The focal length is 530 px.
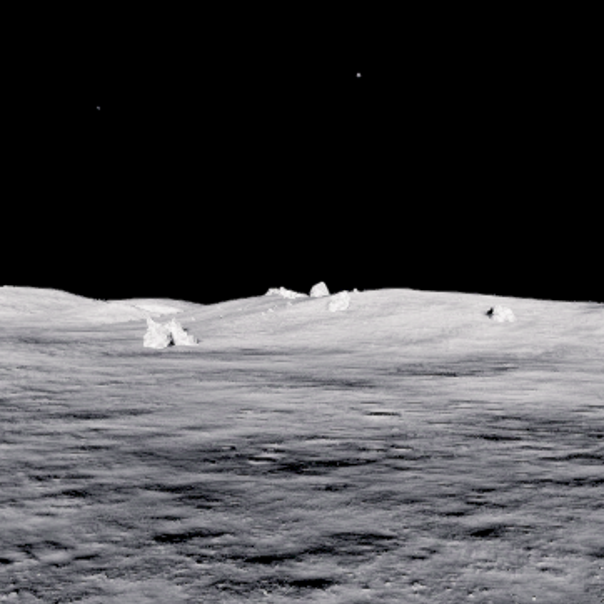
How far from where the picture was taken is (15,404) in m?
26.8

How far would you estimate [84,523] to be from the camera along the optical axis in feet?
37.3

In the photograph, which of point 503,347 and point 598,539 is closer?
point 598,539

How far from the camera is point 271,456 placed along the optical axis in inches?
651

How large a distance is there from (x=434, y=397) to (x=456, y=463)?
13.3 m

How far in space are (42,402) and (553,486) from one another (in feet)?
75.9

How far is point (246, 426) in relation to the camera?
70.0 ft

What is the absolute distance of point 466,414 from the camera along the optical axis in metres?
23.7

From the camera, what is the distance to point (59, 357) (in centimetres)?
4896

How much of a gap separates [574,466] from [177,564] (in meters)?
11.2

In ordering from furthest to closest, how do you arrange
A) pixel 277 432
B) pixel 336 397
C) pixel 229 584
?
1. pixel 336 397
2. pixel 277 432
3. pixel 229 584

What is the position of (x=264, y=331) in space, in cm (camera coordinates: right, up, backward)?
(-447, -384, -7283)

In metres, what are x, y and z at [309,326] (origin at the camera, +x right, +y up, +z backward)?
(1.50, -3.29, -73.59)

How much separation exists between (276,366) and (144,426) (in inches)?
930

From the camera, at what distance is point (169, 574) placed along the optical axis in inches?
355

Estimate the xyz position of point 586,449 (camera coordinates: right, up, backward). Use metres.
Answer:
(9.32, -4.84, -16.85)

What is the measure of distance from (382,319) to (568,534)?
64.4 meters

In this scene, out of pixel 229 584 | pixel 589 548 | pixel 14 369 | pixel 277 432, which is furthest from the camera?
pixel 14 369

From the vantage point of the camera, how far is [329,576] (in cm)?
873

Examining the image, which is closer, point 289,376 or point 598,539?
point 598,539

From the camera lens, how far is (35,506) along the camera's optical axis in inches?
490

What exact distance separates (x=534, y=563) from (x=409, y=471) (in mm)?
5825
